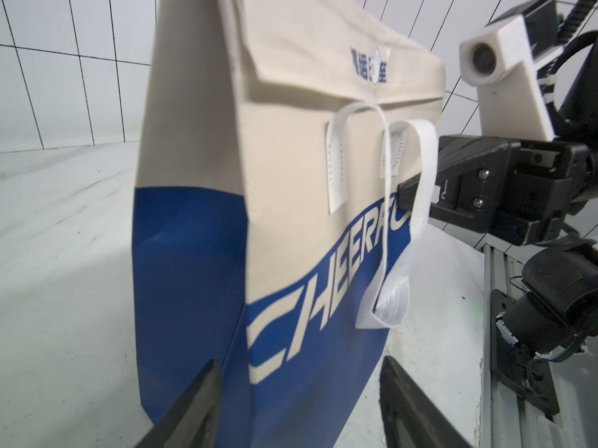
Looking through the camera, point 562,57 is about 17.2 cm away.
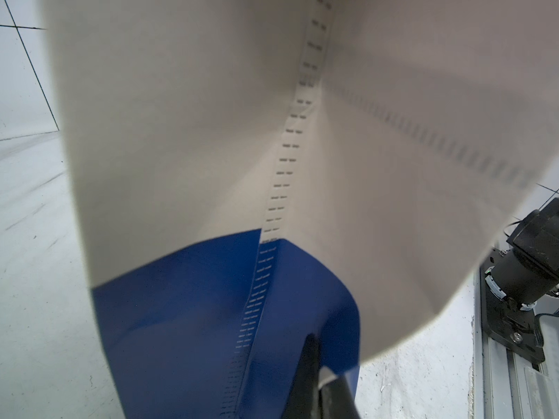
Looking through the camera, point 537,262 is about 26.3 cm away.
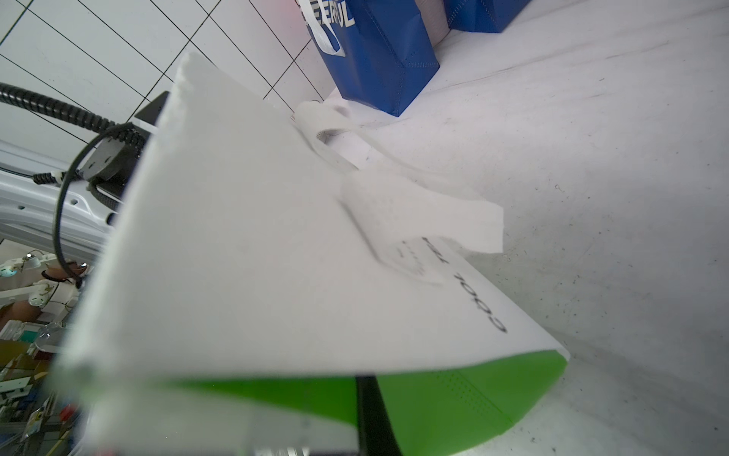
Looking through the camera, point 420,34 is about 39.9 cm away.
